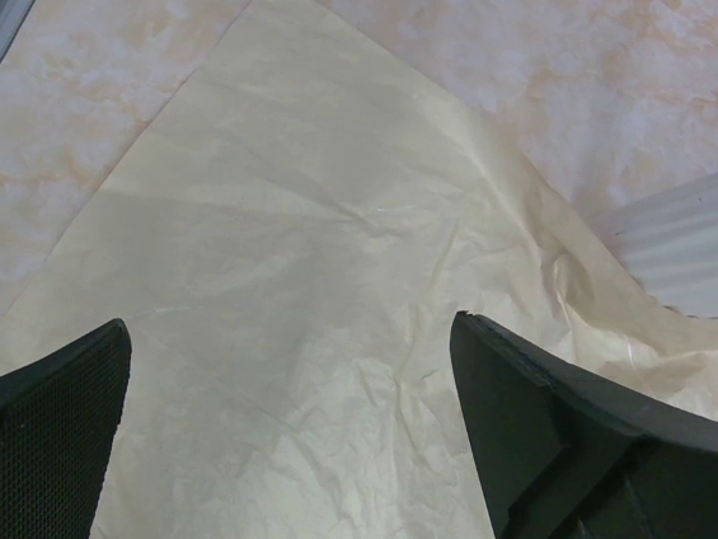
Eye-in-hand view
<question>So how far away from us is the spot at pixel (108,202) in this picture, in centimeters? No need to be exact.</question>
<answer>Looks like 34 centimeters.</answer>
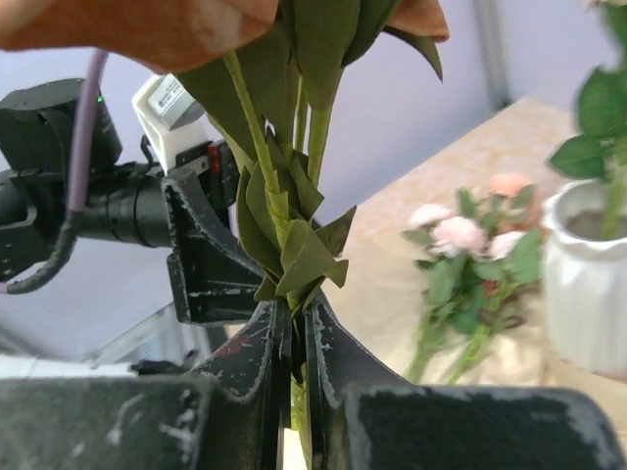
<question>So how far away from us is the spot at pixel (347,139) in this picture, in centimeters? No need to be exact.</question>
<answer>Looks like 79 centimeters.</answer>
